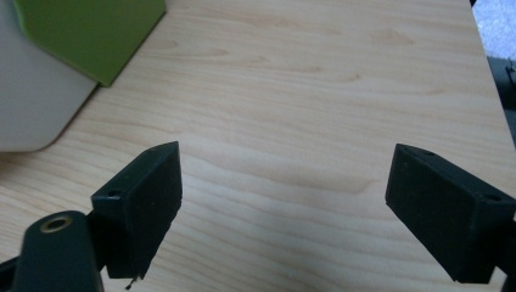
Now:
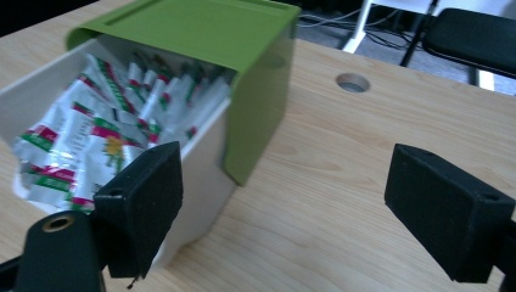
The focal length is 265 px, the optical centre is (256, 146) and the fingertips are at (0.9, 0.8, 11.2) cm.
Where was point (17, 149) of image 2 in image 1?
out of view
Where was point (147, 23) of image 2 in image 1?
out of view
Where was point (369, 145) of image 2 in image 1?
[263, 26]
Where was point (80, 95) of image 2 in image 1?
out of view
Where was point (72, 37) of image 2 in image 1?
out of view
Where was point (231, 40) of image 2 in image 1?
out of view
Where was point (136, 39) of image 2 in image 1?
out of view
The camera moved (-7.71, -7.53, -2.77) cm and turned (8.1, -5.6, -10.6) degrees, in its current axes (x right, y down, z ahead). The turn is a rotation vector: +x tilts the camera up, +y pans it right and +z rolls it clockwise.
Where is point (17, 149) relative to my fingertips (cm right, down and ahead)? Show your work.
Same point in image 1: out of view, so can't triangulate
Depth ~ 16.3 cm
Right of the camera ~ -14.9 cm
Down from the camera ~ 0.1 cm
Offset = (right, down, depth) - fingertips = (-14.9, 0.1, 16.3) - (0.9, 0.8, 11.2) = (-15.8, -0.7, 5.1) cm
Between the fingers? no
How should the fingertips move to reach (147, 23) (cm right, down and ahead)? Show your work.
Same point in image 1: out of view, so can't triangulate
Depth ~ 21.4 cm
Right of the camera = (x - centre x) * depth / focal length = (147 - 256) * 21.4 / 265 = -8.8 cm
Down from the camera = (y - centre y) * depth / focal length = (23 - 146) * 21.4 / 265 = -9.9 cm
Offset = (right, down, depth) - fingertips = (-8.8, -9.9, 21.4) - (0.9, 0.8, 11.2) = (-9.7, -10.7, 10.2) cm
Between the fingers? no
